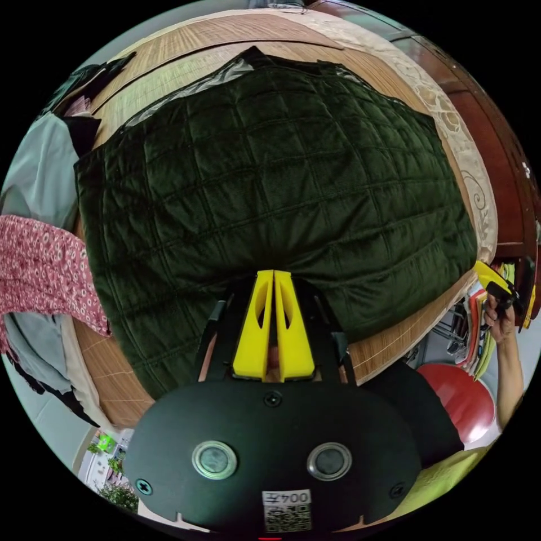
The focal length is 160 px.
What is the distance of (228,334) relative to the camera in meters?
0.074

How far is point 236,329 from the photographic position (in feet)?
0.250

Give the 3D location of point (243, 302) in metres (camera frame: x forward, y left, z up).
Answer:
(0.092, 0.017, -0.016)

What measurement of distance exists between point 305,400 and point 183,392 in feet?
0.149

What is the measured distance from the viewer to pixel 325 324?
0.080 m

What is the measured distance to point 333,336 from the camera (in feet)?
0.247

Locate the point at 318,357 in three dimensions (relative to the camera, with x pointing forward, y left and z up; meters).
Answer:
(0.065, -0.021, -0.037)

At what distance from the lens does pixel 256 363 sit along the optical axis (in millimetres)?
62

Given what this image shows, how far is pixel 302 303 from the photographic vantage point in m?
0.092

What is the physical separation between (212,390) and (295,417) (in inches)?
1.23

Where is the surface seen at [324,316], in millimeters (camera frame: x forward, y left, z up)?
(85, -30, -23)

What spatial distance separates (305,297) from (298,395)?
0.194 feet

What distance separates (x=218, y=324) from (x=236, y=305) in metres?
0.016

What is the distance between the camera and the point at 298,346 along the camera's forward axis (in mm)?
70

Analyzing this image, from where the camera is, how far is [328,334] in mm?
75

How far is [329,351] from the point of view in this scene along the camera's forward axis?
0.067 meters

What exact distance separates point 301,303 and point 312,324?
1.6cm

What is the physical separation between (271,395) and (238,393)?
12mm
